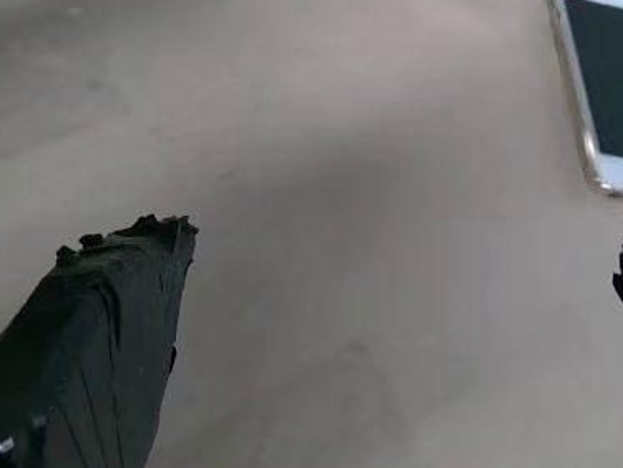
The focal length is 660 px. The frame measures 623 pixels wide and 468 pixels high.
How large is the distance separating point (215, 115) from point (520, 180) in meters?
0.113

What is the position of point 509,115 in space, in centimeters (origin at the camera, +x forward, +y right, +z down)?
(25.3, 7.8, -4.7)

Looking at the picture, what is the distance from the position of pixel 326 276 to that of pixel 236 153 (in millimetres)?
51

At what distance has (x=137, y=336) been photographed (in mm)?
79

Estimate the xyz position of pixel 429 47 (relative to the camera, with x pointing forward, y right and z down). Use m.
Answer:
(0.256, 0.047, -0.075)

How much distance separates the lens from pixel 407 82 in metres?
0.245

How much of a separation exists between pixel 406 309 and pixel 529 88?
118 millimetres

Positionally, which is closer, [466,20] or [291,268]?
[291,268]

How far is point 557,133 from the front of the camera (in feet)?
0.838

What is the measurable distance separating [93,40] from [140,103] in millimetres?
30

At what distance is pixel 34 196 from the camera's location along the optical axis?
0.632 ft

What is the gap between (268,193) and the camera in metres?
0.210

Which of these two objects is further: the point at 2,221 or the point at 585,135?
the point at 585,135

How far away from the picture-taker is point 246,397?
0.584 ft

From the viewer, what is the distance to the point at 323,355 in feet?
0.621

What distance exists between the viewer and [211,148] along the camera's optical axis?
213 millimetres

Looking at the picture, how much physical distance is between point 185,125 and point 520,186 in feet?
0.400

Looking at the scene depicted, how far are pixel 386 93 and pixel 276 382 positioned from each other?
11.6 cm

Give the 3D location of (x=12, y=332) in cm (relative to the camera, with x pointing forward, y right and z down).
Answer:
(6.8, -3.0, 1.0)

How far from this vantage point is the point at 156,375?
88 millimetres
